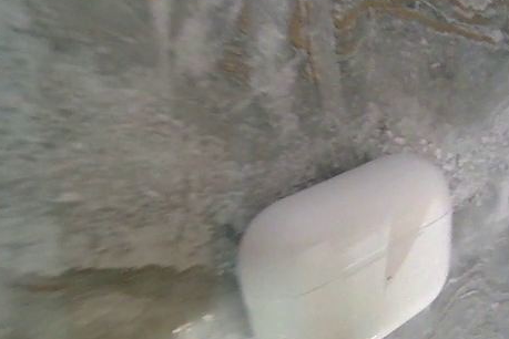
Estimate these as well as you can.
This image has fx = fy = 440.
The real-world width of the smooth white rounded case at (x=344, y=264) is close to 2 in.
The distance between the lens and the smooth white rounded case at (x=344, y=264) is 4 in.
